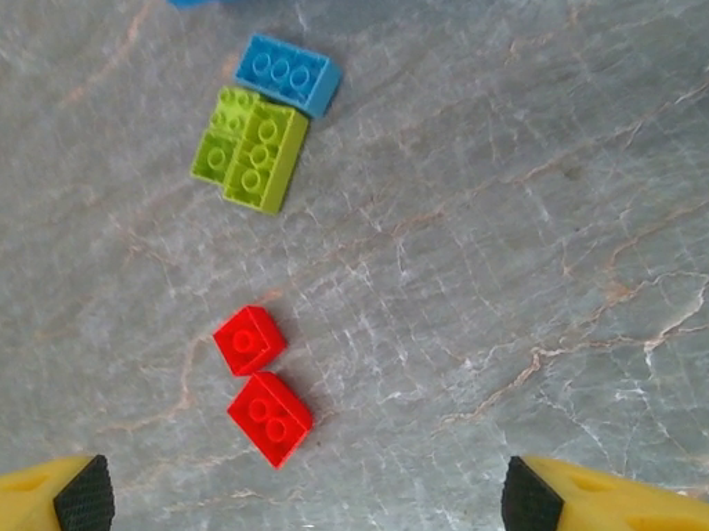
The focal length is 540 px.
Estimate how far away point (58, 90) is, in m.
0.474
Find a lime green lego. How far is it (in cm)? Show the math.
Pixel: (266, 158)
Opposite edges: (247, 206), (283, 106)
Size in pixels = sqrt((283 - 247)^2 + (206 - 106)^2) = 106 px
True size ≈ 6.5 cm
Depth = focal length * true size / size in pixels = 540 * 6.5 / 106 = 33.1 cm
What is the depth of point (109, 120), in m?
0.437
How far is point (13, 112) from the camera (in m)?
0.504
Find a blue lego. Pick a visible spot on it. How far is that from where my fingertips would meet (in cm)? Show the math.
Where the fingertips would meet: at (306, 480), depth ≈ 9.3 cm
Blue lego: at (300, 78), depth ≈ 33.1 cm
Ahead = object depth - fingertip depth = 33.1 - 9.3 = 23.8 cm
Right of the fingertips ≈ -0.3 cm
Down from the fingertips ≈ -15.8 cm
Straight-line distance = sqrt(ahead^2 + right^2 + down^2) = sqrt(23.8^2 + (-0.3)^2 + (-15.8)^2) = 28.6 cm
